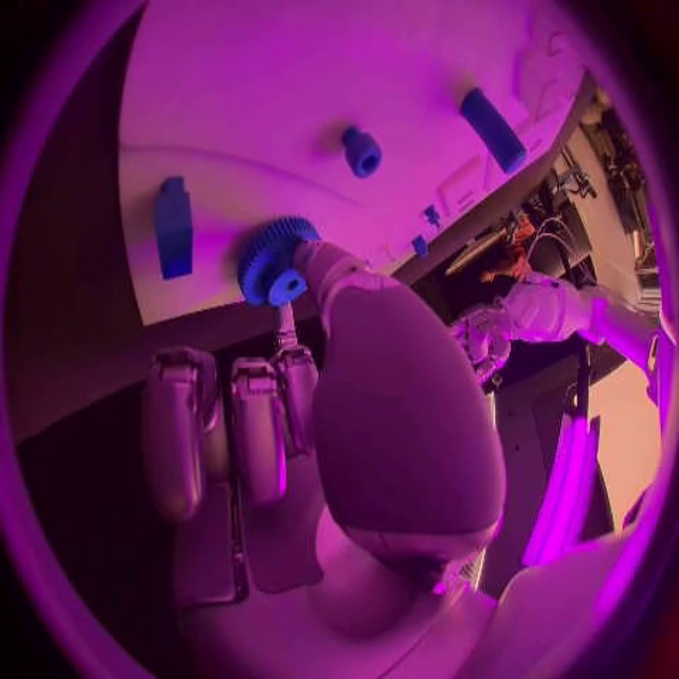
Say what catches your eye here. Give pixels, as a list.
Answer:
- gear (276,262)
- board (283,85)

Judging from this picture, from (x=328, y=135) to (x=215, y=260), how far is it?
8.4cm

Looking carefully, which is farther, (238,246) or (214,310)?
(214,310)

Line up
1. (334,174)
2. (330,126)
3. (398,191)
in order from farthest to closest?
(398,191)
(334,174)
(330,126)

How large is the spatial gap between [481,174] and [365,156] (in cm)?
19.7

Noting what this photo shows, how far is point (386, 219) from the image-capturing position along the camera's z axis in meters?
0.166

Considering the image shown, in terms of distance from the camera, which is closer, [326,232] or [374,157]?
[374,157]

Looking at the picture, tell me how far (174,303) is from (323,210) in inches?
4.42

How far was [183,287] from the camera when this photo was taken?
3.84 inches

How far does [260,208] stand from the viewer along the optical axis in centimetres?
8.6

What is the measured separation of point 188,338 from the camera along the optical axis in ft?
0.528

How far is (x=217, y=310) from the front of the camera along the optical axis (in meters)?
0.150

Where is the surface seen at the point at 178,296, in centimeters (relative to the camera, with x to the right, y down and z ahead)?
(-10.3, -2.3, 10.1)

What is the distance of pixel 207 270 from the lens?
0.328 feet

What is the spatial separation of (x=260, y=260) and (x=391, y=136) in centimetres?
9.0

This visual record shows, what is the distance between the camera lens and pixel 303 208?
0.337 feet

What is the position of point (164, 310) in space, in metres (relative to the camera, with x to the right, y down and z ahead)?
(-0.117, -0.016, 0.101)

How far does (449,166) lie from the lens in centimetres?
12.0
